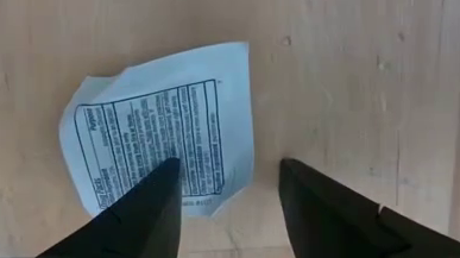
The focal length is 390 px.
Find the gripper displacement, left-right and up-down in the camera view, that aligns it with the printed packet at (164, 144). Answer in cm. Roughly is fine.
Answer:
left by 2 centimeters / up by 1 centimeter
